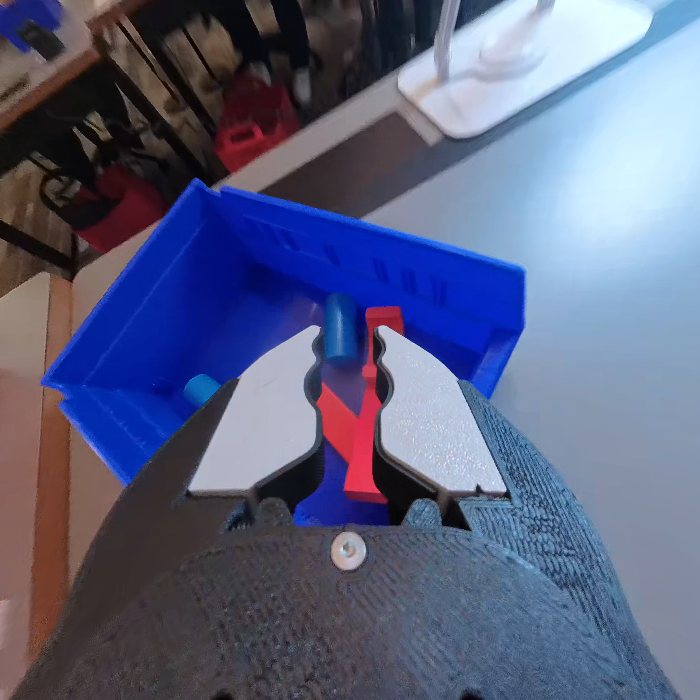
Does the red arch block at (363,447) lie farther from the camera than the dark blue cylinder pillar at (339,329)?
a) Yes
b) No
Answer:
b
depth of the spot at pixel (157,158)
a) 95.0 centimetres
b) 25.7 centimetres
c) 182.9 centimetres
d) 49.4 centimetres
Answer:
c
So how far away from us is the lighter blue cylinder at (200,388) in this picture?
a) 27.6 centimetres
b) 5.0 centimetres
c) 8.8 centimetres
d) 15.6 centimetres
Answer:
a
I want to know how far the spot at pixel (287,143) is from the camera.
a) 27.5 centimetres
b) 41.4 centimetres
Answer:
b
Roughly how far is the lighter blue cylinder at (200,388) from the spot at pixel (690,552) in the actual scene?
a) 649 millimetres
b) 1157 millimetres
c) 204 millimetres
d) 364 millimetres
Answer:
d
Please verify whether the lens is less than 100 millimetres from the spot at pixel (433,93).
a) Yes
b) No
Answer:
b
